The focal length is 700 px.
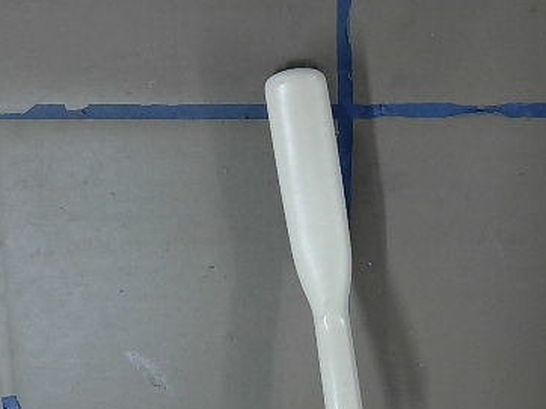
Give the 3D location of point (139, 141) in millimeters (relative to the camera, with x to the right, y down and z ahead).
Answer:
(-91, -43, 488)

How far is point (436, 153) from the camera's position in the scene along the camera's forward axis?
0.478m

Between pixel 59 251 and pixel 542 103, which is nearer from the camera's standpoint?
pixel 542 103

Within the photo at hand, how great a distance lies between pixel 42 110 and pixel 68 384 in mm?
198

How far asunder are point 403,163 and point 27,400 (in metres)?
0.325

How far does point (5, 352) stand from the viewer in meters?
0.520

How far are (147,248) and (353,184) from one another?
0.500ft

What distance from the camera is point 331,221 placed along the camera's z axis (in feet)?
1.451

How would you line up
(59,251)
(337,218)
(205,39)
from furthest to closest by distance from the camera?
(59,251) > (205,39) > (337,218)

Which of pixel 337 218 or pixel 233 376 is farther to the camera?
pixel 233 376

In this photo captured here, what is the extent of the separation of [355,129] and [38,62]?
21.7cm

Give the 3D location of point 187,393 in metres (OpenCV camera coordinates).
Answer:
(-0.063, 0.139, 0.519)

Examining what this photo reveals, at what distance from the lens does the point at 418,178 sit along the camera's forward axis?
482mm

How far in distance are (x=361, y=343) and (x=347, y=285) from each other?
7.2 cm

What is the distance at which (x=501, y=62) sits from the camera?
465mm

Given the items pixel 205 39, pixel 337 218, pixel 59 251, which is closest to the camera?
pixel 337 218

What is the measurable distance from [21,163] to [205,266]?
0.144m

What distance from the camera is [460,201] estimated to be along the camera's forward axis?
0.483 meters

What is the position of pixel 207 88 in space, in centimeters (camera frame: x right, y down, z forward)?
(-4.4, -7.8, 48.0)

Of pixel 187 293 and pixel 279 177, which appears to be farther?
pixel 187 293

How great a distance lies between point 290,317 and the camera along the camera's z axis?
505mm

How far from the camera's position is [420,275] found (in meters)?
0.494

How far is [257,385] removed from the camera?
515mm
